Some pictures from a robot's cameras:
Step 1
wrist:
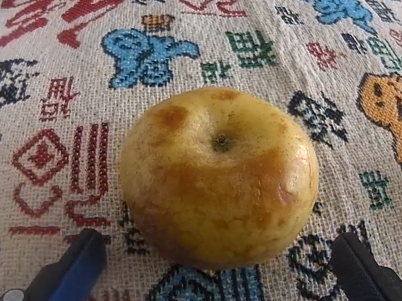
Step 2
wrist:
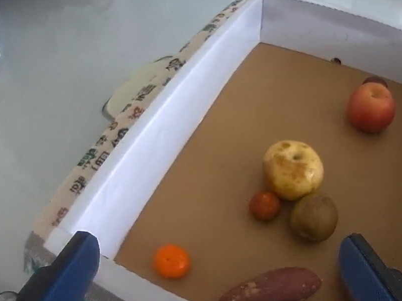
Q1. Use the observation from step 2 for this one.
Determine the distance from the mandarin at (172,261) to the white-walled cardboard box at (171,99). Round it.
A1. 6 inches

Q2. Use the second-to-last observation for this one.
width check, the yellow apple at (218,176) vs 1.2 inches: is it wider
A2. yes

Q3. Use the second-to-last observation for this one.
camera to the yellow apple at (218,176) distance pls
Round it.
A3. 3 inches

